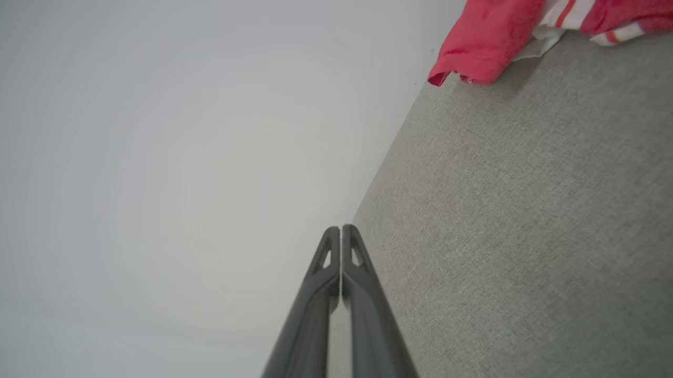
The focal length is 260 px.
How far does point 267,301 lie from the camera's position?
33.06 inches

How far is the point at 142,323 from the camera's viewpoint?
0.820 m

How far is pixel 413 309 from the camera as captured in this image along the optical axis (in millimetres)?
234

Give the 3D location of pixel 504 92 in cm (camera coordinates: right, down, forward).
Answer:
(13.8, -7.8, 20.8)

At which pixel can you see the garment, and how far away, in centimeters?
[489, 37], 17.5 centimeters

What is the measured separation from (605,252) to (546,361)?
66 millimetres

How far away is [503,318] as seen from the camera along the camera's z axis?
158 millimetres

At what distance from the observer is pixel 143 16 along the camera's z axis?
1.439 ft

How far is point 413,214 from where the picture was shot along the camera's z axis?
0.277 meters

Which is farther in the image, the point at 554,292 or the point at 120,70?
the point at 120,70

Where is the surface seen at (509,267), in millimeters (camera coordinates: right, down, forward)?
(112, 52, 163)

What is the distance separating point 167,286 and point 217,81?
627 millimetres

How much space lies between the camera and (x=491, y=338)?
162mm

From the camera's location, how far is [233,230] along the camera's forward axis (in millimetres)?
685

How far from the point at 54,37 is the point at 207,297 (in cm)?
72.7

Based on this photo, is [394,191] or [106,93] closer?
[394,191]

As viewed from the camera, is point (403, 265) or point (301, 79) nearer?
point (403, 265)

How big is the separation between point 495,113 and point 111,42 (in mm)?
624
